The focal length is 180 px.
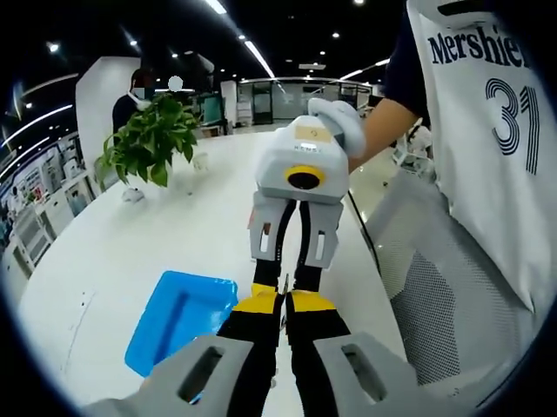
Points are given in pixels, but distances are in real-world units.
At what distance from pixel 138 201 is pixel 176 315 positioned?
0.544m

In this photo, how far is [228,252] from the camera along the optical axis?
1.121 ft

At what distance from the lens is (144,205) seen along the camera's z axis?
0.513 metres

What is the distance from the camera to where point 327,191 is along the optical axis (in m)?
0.145

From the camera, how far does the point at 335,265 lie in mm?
306

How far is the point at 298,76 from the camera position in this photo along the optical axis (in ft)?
16.549

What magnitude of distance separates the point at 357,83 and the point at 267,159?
22.812ft

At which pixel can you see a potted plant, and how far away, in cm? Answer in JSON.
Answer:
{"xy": [152, 143], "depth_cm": 36.5}

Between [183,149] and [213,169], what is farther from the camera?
[213,169]

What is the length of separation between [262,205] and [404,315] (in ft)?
1.067

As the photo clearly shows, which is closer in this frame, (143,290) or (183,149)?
(143,290)

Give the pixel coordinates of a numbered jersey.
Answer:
[487, 129]

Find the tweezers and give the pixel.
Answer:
[284, 288]

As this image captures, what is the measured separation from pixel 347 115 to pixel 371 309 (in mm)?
259

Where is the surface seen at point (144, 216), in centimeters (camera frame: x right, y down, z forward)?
(-42.5, 2.4, 45.3)

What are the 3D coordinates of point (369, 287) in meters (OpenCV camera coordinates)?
(0.143, 0.129, 0.256)

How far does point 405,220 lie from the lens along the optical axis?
0.981ft

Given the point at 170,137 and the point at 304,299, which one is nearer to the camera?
the point at 304,299

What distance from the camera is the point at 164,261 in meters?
0.314

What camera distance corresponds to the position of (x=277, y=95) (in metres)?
5.443
